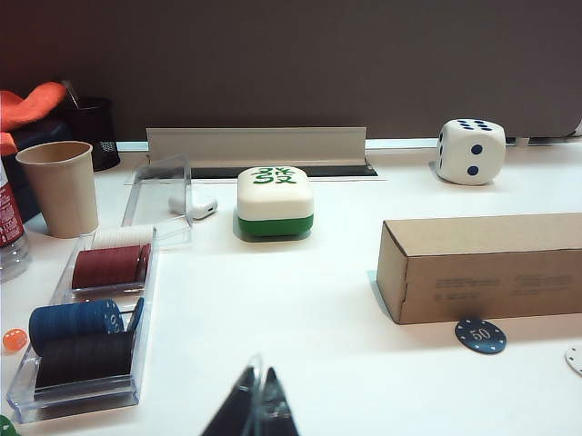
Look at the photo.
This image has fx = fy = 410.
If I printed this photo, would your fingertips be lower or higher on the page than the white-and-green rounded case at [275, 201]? lower
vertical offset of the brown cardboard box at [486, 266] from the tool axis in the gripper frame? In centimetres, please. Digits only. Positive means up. -11.3
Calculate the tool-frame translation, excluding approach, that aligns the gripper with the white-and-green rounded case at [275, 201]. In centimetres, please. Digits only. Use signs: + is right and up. (-1.9, -11.8)
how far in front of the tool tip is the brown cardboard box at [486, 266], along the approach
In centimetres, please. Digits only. 20.7
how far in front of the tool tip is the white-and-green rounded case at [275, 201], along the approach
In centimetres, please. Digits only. 33.2
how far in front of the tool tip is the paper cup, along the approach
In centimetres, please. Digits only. 33.3
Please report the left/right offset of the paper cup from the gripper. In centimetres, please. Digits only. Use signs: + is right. -24.5
